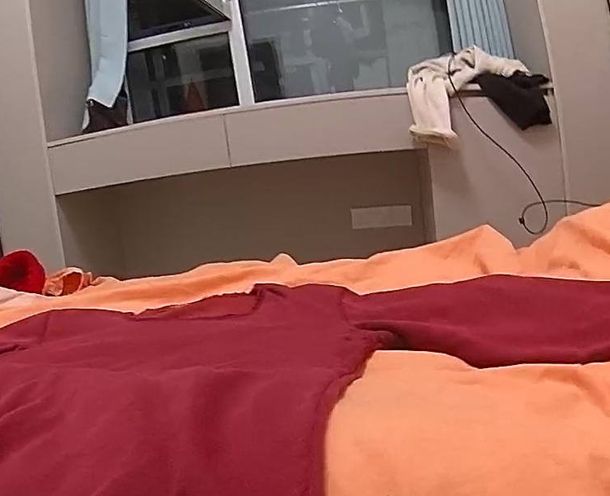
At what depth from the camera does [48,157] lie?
214.0 centimetres

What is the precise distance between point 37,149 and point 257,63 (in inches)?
45.68

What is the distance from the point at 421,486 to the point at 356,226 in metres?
2.354

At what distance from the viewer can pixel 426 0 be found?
275.4 centimetres

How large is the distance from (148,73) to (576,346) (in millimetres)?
2725

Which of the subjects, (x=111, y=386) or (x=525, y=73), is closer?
(x=111, y=386)

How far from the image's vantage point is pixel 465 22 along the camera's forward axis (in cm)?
233.7

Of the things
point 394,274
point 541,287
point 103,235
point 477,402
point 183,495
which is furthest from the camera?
point 103,235

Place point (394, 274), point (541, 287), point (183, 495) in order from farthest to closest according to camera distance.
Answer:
point (394, 274) → point (541, 287) → point (183, 495)

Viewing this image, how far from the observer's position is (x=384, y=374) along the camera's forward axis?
0.444m

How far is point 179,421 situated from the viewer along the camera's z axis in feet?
0.925

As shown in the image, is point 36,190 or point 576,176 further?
point 36,190

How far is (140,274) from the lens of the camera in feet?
8.898

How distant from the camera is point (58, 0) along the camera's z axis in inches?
90.49

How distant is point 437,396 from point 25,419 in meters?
0.250

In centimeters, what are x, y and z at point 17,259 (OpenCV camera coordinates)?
(-77.5, 1.3, 151.3)

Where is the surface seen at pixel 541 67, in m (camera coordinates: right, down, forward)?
(0.862, -0.667, 1.991)

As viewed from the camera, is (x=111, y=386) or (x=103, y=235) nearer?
(x=111, y=386)

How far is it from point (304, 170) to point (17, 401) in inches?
89.92

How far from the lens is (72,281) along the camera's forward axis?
5.129 ft

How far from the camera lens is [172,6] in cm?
271.0

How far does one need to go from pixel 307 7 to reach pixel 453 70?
104.3 centimetres

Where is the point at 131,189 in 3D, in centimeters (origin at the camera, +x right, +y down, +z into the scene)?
(-77.7, -28.0, 267.2)
